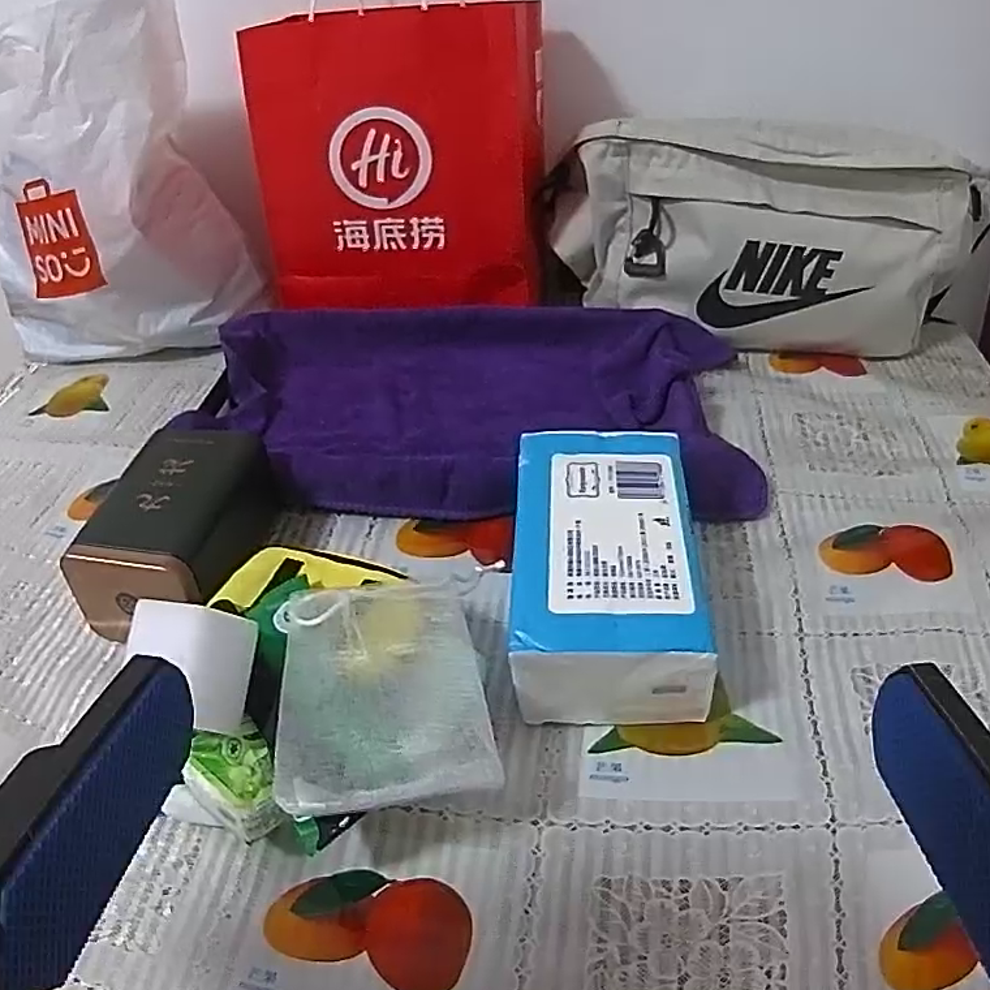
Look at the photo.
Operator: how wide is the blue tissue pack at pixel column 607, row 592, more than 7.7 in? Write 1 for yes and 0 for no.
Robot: 0
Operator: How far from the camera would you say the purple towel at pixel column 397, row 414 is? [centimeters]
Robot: 57.3 cm
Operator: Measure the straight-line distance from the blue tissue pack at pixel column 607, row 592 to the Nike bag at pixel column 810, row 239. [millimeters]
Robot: 382 mm
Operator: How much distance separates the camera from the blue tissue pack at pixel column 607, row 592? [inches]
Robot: 13.8 in
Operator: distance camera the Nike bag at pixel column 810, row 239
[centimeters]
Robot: 59.7 cm
